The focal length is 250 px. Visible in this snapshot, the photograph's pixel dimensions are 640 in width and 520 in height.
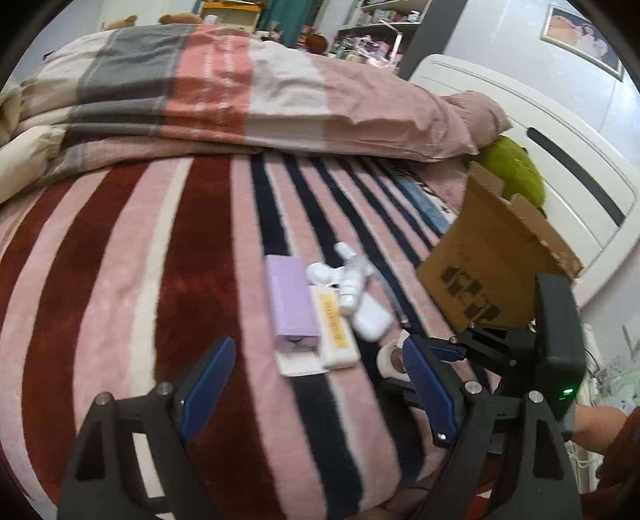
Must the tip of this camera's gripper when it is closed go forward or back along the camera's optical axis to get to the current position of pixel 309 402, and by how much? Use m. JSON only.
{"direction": "forward", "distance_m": 0.041}

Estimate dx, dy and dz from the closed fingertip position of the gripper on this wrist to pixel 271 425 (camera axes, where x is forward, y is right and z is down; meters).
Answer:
(0.018, -0.034, 0.076)

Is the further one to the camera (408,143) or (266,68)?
(408,143)

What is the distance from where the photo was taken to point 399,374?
0.189 metres

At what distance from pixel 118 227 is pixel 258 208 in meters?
0.188

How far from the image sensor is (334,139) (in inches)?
18.01

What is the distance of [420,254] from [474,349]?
215 mm

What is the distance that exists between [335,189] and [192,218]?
0.867 feet

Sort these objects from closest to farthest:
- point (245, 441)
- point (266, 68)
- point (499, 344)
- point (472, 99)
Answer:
point (245, 441) < point (499, 344) < point (266, 68) < point (472, 99)

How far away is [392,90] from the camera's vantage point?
0.480 metres

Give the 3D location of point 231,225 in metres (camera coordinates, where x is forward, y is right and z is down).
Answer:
(0.276, -0.105, -0.054)

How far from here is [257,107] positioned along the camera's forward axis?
36.5 cm

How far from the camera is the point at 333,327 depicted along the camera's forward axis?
0.212 metres

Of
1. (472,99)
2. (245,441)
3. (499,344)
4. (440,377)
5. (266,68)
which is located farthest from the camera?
(472,99)

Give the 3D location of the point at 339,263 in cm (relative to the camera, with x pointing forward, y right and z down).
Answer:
(29.2, 2.5, -0.8)

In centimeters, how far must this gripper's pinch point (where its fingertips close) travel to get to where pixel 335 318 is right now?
9.1

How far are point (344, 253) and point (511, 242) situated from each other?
0.186 m

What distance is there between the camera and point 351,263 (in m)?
0.253

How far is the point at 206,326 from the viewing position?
183 millimetres

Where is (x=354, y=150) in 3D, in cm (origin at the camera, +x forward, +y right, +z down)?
(48.8, 7.7, -26.2)

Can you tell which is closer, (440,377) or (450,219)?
(440,377)

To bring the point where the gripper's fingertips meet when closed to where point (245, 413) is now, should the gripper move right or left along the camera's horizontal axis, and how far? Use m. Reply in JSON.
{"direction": "left", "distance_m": 0.052}

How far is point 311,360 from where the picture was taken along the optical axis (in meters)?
0.193

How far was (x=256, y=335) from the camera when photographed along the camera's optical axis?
0.195 metres

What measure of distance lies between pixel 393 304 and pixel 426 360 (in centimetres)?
19.2

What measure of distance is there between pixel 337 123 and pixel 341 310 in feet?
1.309

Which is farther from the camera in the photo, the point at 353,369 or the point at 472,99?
the point at 472,99
